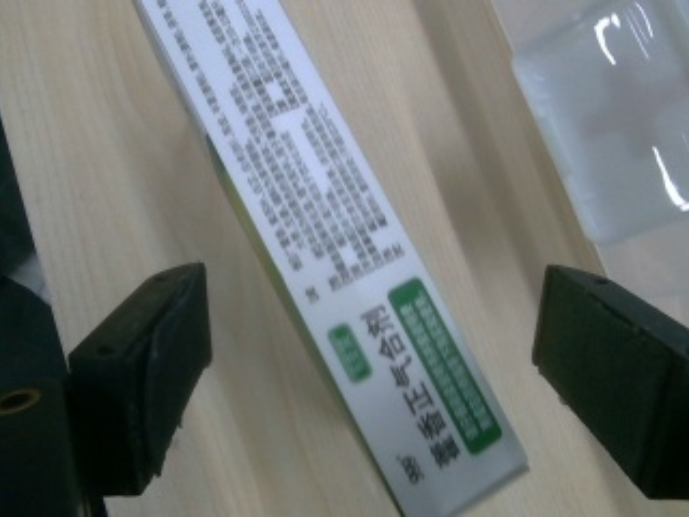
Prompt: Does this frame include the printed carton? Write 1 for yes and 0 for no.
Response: 1

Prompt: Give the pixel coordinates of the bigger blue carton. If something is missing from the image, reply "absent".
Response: absent

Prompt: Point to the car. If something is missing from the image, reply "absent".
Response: absent

